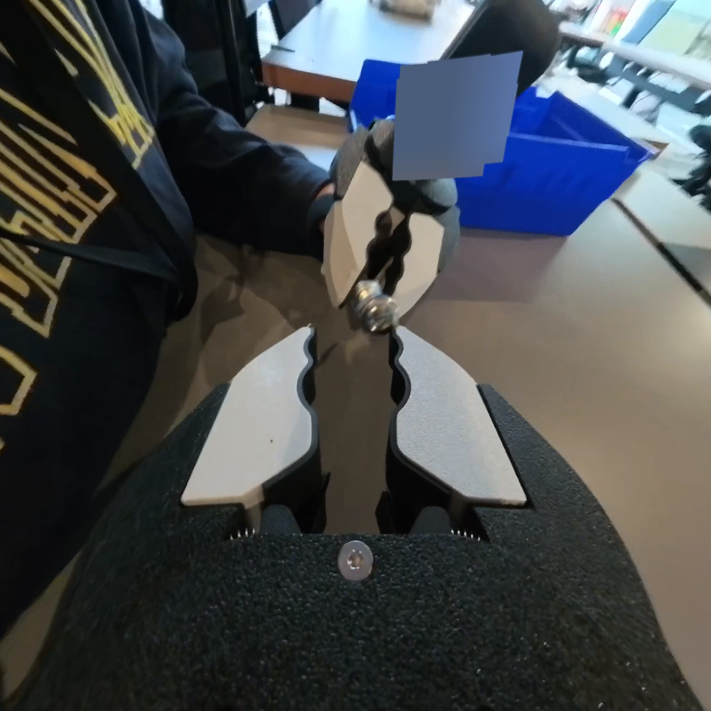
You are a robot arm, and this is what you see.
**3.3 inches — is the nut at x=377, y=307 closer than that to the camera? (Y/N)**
N.

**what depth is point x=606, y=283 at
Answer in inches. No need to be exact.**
~13 inches.

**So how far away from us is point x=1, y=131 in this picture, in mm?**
~118 millimetres.

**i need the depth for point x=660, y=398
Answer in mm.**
~249 millimetres.

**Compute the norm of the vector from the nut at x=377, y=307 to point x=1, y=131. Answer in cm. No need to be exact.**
~16 centimetres.

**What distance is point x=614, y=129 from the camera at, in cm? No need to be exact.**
~34 centimetres.

